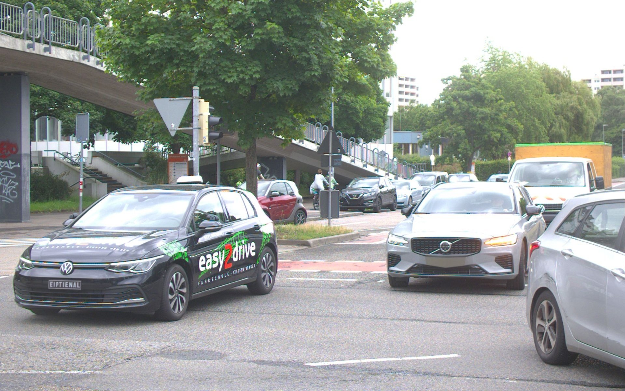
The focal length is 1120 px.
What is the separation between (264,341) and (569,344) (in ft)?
9.86

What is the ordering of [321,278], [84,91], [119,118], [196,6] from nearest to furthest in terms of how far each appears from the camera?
[321,278] < [196,6] < [84,91] < [119,118]

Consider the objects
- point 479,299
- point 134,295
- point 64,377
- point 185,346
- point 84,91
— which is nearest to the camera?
point 64,377

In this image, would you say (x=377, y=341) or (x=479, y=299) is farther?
(x=479, y=299)

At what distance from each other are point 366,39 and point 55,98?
66.3ft

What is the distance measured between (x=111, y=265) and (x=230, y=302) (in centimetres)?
255

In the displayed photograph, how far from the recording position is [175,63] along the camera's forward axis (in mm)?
24358

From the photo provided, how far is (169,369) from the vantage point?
9039 millimetres

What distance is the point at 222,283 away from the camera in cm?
1272

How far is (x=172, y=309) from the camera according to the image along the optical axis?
11825 mm

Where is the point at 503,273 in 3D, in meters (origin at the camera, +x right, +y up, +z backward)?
(2.48, -1.05, -14.34)

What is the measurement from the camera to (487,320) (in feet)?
39.4

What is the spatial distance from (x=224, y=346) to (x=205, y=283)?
204cm

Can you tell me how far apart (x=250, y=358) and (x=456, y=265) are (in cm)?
543

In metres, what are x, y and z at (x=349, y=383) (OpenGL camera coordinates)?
(0.30, -1.45, -8.49)

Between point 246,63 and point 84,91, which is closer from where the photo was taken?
point 246,63

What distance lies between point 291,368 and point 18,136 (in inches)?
1064

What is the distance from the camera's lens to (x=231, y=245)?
1289 centimetres

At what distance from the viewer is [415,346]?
10.3 m

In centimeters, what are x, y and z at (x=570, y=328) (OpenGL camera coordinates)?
(206, -108, -886)

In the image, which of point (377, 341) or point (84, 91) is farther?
point (84, 91)

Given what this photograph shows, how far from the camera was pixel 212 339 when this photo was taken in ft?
35.6

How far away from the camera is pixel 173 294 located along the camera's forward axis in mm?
11745
